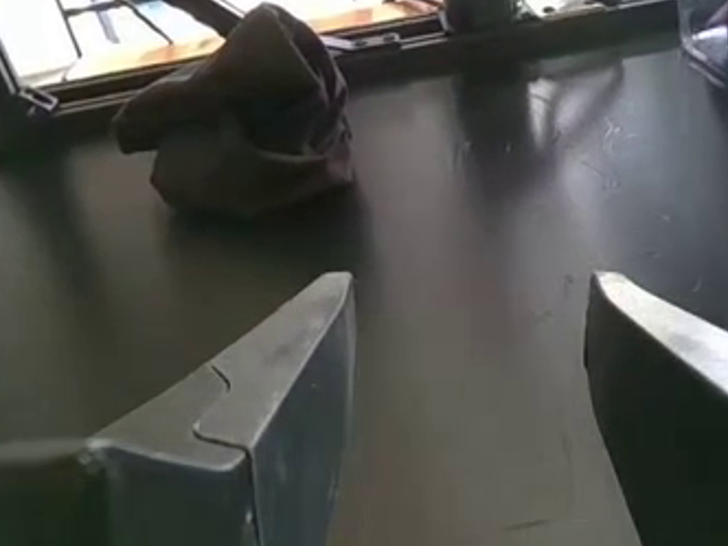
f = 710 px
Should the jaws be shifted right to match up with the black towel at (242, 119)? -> No.
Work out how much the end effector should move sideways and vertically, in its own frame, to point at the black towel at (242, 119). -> 9.3 centimeters left, 4.3 centimeters down.
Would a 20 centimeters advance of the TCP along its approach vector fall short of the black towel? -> Yes.
